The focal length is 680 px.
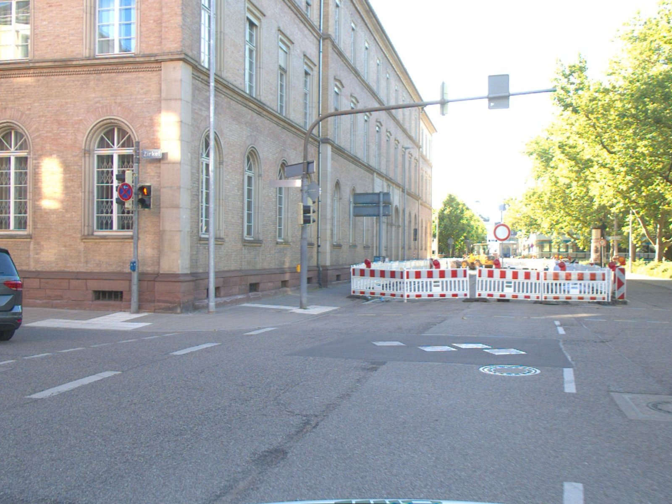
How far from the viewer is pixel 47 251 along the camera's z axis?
17475 mm

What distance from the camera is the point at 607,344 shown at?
11.1 m

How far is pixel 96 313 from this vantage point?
1650 cm

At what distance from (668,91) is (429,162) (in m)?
34.6

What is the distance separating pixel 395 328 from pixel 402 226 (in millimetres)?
35238

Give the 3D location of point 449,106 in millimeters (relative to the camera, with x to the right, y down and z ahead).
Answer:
(3158, -3874, 18783)

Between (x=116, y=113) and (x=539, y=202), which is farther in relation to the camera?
(x=539, y=202)

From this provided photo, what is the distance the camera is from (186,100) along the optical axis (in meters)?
16.7

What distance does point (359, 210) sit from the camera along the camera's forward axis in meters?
32.3

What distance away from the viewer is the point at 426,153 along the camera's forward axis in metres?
65.7

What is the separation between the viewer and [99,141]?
17.4 m

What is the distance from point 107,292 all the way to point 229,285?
3.46 meters

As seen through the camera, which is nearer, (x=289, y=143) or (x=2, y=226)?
(x=2, y=226)

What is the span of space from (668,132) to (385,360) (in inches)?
1147

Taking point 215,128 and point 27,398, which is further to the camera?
point 215,128

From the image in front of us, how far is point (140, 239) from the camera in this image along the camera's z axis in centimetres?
1681

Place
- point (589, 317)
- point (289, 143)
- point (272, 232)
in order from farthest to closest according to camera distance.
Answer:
point (289, 143) > point (272, 232) > point (589, 317)

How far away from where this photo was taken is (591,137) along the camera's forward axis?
40.7 metres

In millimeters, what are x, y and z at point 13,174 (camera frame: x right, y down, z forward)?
(-8421, -1924, 17913)

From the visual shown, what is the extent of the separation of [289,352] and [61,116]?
1068 cm

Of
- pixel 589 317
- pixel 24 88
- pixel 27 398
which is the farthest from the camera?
pixel 24 88

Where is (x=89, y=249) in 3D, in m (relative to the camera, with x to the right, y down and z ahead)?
(-6.18, -0.05, 17.18)

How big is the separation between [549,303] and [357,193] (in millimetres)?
13106
